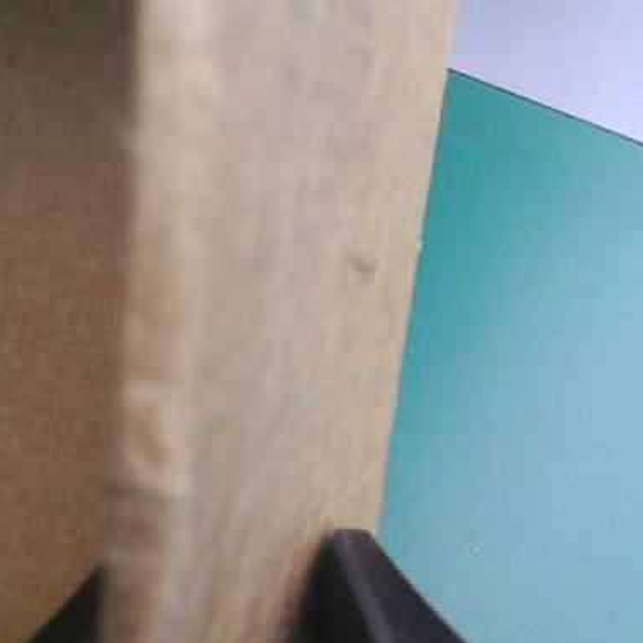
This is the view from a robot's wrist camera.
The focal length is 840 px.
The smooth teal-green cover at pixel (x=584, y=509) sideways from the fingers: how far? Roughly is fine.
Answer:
right: 166 mm
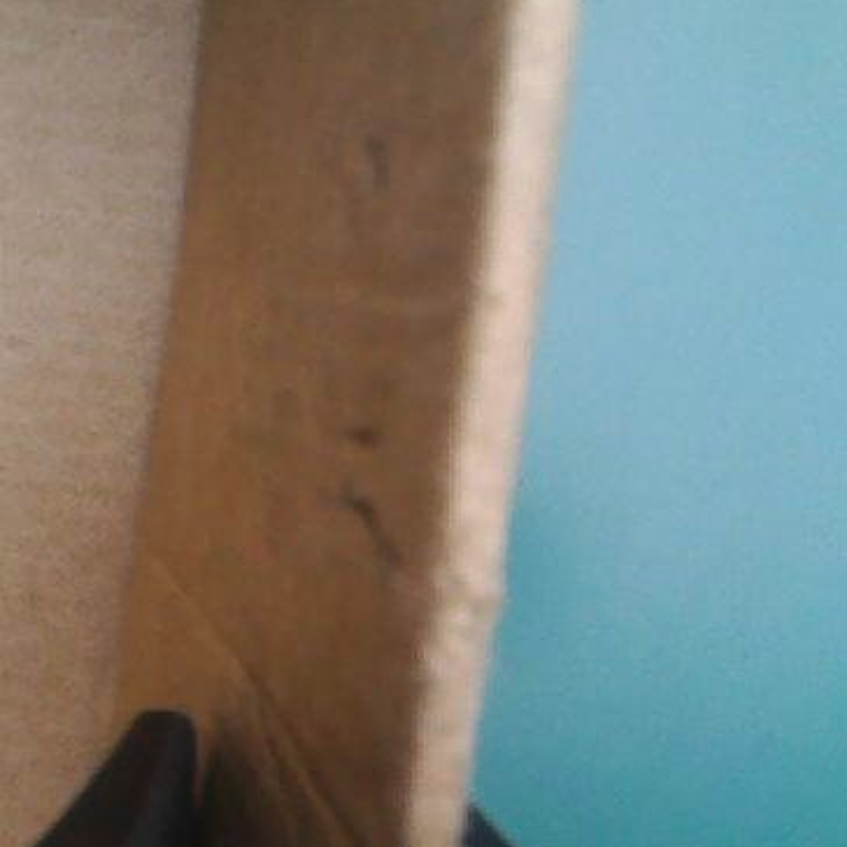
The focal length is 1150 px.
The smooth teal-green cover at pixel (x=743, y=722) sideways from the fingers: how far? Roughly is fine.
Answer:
right: 78 mm
